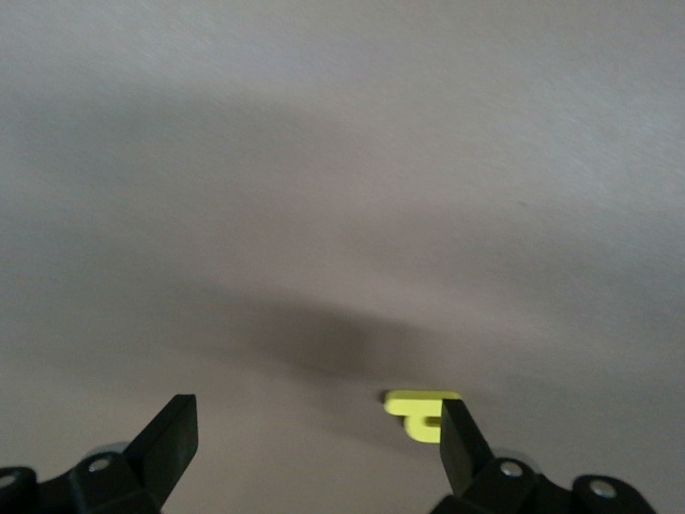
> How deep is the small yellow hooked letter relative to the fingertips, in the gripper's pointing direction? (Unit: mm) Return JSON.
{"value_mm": 25}
